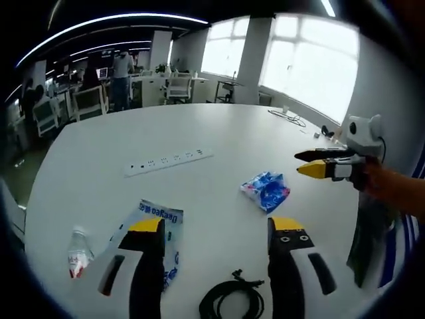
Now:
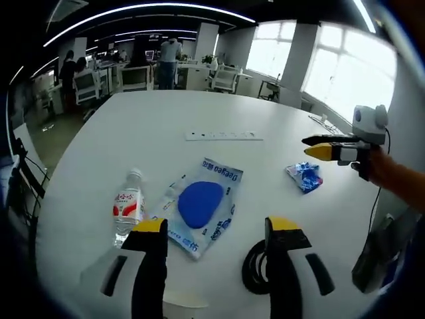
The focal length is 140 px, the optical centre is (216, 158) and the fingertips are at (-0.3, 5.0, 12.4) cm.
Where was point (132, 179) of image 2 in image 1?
[76, 237]
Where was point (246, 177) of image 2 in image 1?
[190, 214]
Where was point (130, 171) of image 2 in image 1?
[73, 230]
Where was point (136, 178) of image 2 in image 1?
[79, 236]
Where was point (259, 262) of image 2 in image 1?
[218, 305]
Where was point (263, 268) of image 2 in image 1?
[222, 310]
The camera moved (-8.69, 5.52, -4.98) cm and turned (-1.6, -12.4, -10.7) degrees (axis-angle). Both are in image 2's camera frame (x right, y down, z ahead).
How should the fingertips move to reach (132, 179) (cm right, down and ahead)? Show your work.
Match in image 1: (76, 237)
Lens distortion: too large to triangulate
Depth by eye ≈ 22.5 cm
Right of the camera ≈ -15.6 cm
Down from the camera ≈ 3.9 cm
From the fingertips = (right, down, depth) - fingertips = (-15.6, 3.9, 22.5) - (-0.3, 5.0, 12.4) = (-15.3, -1.1, 10.1) cm
If I closed now, would that point be between the fingertips? no
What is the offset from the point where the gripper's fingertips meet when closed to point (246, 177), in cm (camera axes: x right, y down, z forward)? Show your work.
Match in image 1: (190, 214)
Lens distortion: too large to triangulate
Depth by eye ≈ 34.4 cm
Right of the camera ≈ 7.6 cm
Down from the camera ≈ 4.9 cm
From the fingertips = (right, down, depth) - fingertips = (7.6, 4.9, 34.4) - (-0.3, 5.0, 12.4) = (7.9, -0.1, 22.0) cm
If I closed now, would that point be between the fingertips? no
